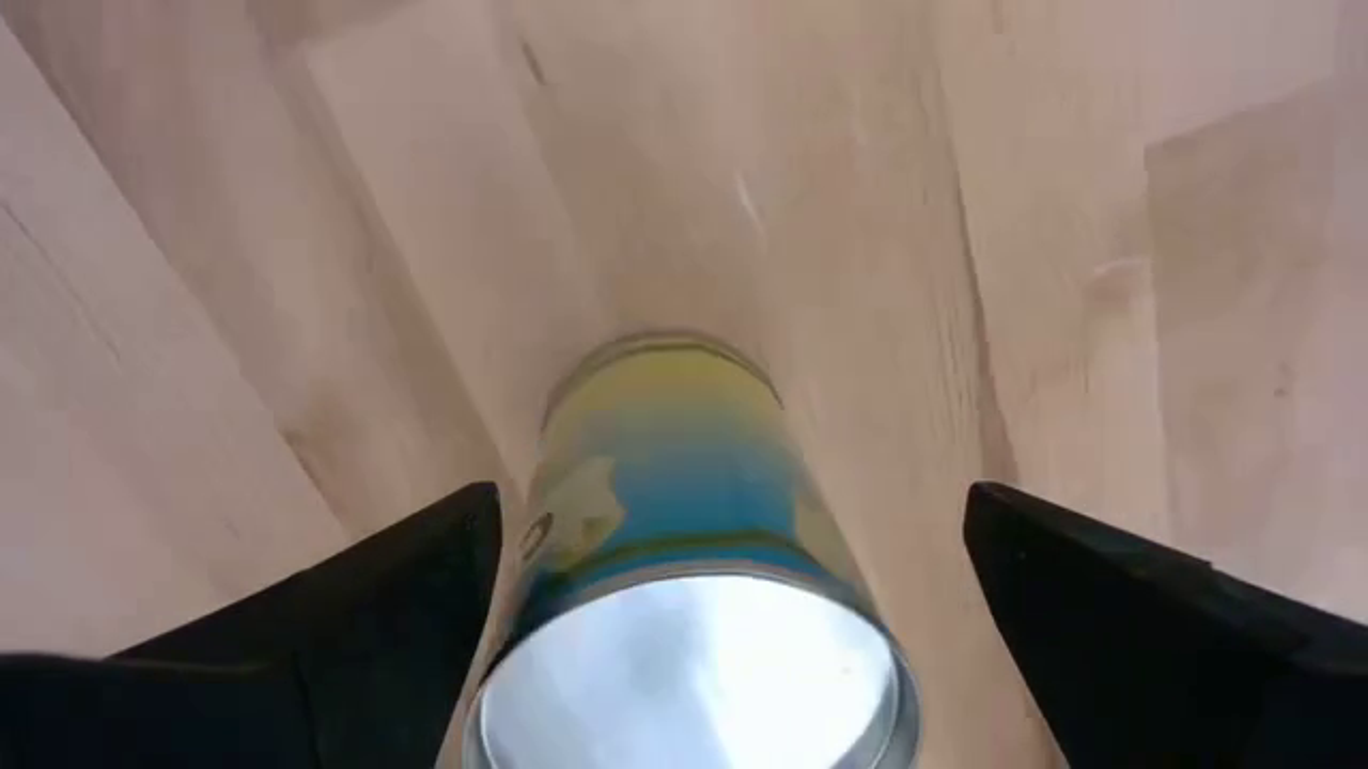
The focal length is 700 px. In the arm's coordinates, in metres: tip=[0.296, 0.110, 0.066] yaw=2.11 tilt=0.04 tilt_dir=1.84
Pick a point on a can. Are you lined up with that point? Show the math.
Can: pixel (680, 577)
Spot straight below the gripper: (746, 505)
Error right in the image: about -0.011 m
Error up in the image: about 0.002 m
Image right, in the arm's axes = (cos(yaw), sin(yaw)) = (cos(2.11), sin(2.11)) = (-0.513, 0.858)
Image up, in the arm's axes = (-sin(yaw), cos(yaw)) = (-0.858, -0.513)
Move = error right * image right + error up * image up = -0.011 * (-0.513, 0.858) + 0.002 * (-0.858, -0.513) = (0.004, -0.010) m
New position = tip + move = (0.296, 0.110) + (0.004, -0.010) = (0.300, 0.100) m
Distance to move = sqrt(0.004^2 + (-0.010)^2) = 0.011 m
Lined up (within 0.02 m)? 0.011 < 0.02, so yes
